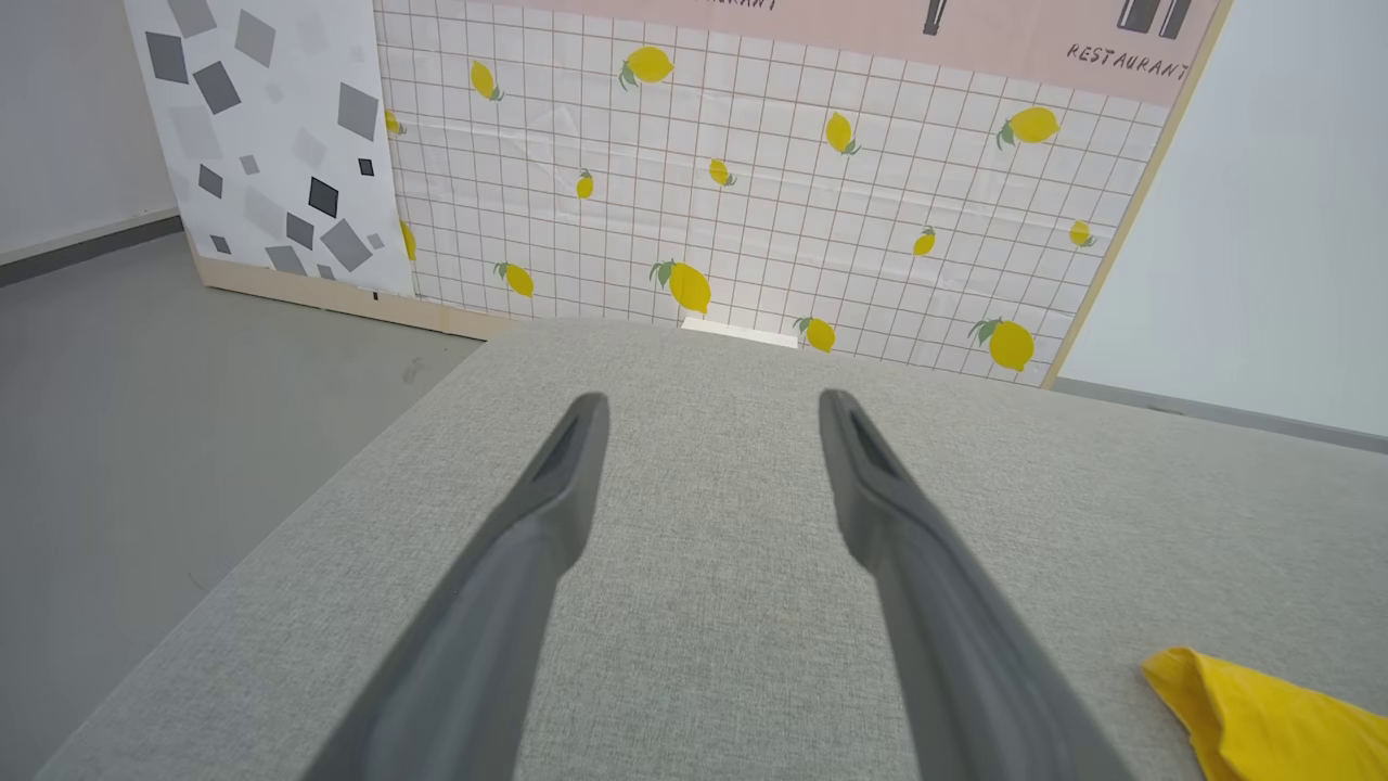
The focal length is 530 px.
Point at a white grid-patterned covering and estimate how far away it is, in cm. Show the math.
Position in the image: (797, 237)
Endpoints: (392, 145), (1110, 239)
Apparent span = sqrt((1110 - 392)**2 + (239 - 145)**2) = 724 px
Real span ~ 121.6 cm
Distance = focal length * real span / apparent span = 530 * 121.6 / 724 = 89.0 cm
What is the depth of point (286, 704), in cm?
19.1
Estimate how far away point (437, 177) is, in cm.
93.5
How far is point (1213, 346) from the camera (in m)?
0.992
